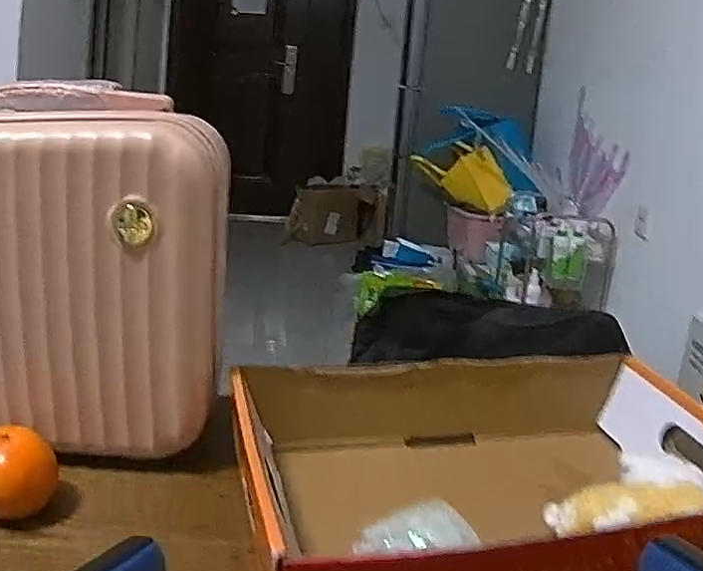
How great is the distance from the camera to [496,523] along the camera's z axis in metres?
0.470

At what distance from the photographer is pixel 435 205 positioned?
3.052 meters

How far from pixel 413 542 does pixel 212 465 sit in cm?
19.6

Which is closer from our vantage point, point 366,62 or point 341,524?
point 341,524

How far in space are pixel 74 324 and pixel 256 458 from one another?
0.163 metres

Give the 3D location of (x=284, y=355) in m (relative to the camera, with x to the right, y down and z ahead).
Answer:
(-0.252, 0.258, 2.779)

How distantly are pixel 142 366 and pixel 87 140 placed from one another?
0.150 m

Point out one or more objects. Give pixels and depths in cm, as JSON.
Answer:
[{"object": "yellow-and-white plush toy", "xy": [627, 498], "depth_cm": 40.4}, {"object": "pink ribbed case", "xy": [20, 272], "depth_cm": 45.1}]

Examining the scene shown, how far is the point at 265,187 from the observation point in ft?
15.808

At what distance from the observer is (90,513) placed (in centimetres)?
44.6

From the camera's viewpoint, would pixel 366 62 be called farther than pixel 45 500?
Yes

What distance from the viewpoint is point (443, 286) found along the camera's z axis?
2753 mm

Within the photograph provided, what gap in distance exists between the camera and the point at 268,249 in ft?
13.690

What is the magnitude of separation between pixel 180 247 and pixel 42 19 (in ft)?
8.503

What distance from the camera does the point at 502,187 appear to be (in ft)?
8.349

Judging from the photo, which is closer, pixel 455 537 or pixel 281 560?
pixel 281 560

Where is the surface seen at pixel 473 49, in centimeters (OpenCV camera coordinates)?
(47.9, -96.4, 289.6)

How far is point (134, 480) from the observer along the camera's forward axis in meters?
0.488
